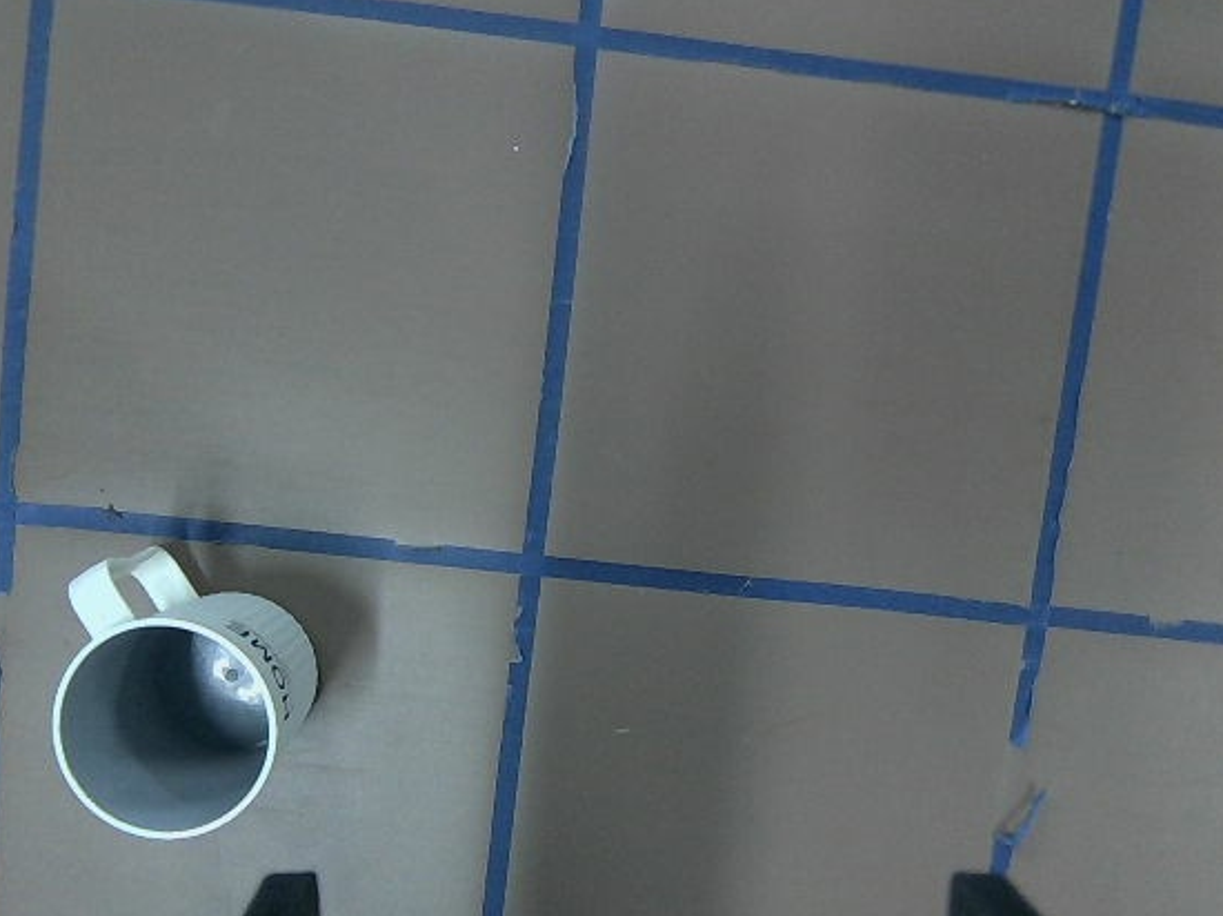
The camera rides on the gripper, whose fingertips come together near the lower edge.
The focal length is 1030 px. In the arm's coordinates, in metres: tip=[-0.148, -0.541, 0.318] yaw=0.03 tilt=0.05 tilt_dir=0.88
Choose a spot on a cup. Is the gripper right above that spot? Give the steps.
Cup: pixel (181, 697)
Spot straight below the gripper: (553, 604)
Error right in the image ~ -0.170 m
Error up in the image ~ -0.039 m
Image right, in the arm's axes = (cos(yaw), sin(yaw)) = (cos(0.03), sin(0.03)) = (1.000, 0.030)
Image up, in the arm's axes = (-sin(yaw), cos(yaw)) = (-0.030, 1.000)
Move = error right * image right + error up * image up = -0.170 * (1.000, 0.030) + (-0.039) * (-0.030, 1.000) = (-0.169, -0.044) m
Goal = tip + move = (-0.148, -0.541) + (-0.169, -0.044) = (-0.317, -0.585) m
Distance to move = sqrt((-0.169)**2 + (-0.044)**2) = 0.175 m
Lined up (within 0.02 m)? 0.175 >= 0.02, so no
